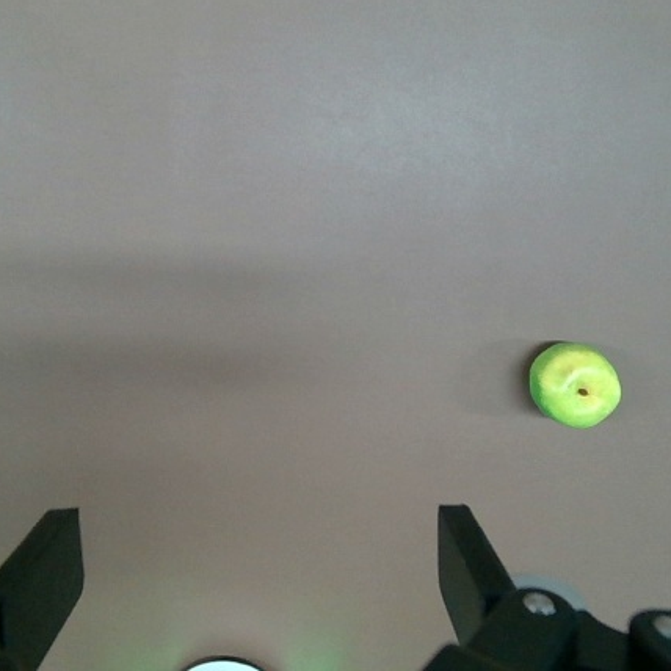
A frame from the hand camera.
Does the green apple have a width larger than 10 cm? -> no
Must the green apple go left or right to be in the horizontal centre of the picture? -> left
